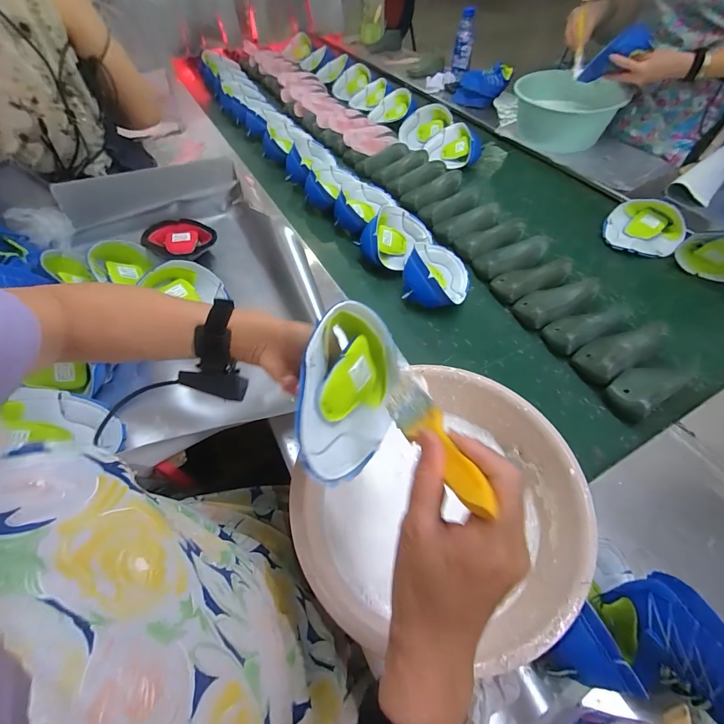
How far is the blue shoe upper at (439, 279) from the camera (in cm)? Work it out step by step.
Endpoints: (402, 275), (469, 275)
Physical size ≈ 13.9 cm
Apparent size = 469 - 402 = 67 px
Focal length ≈ 360 px
Depth = focal length × physical size / apparent size = 360 × 13.9 / 67 = 74.7 cm
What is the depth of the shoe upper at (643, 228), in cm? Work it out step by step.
Endpoints: (602, 229), (686, 229)
Physical size ≈ 20.0 cm
Apparent size = 686 - 602 = 84 px
Depth = focal length × physical size / apparent size = 360 × 20.0 / 84 = 85.7 cm
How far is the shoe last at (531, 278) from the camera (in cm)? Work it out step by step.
Endpoints: (490, 291), (573, 263)
Physical size ≈ 18.3 cm
Apparent size = √((573 - 490)² + (291 - 263)²) = 88 px
Depth = focal length × physical size / apparent size = 360 × 18.3 / 88 = 74.9 cm
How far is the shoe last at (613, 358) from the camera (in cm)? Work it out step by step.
Endpoints: (581, 377), (665, 323)
Physical size ≈ 17.8 cm
Apparent size = √((665 - 581)² + (377 - 323)²) = 100 px
Depth = focal length × physical size / apparent size = 360 × 17.8 / 100 = 64.1 cm
